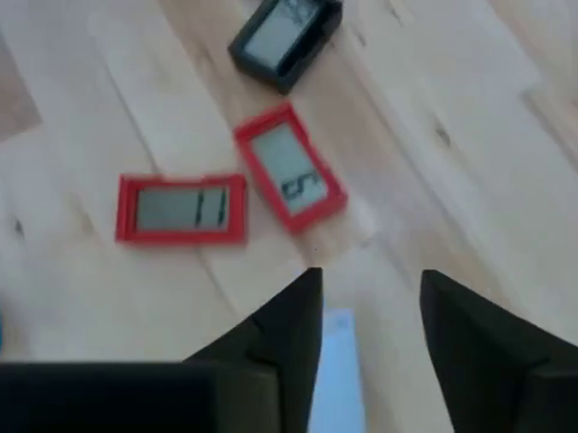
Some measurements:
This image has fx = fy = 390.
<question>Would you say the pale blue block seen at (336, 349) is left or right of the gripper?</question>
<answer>left</answer>
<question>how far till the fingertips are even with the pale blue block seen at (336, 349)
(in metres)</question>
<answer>0.051m</answer>
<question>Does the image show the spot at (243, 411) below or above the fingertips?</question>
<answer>below</answer>
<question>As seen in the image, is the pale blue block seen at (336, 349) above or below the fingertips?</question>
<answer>below</answer>
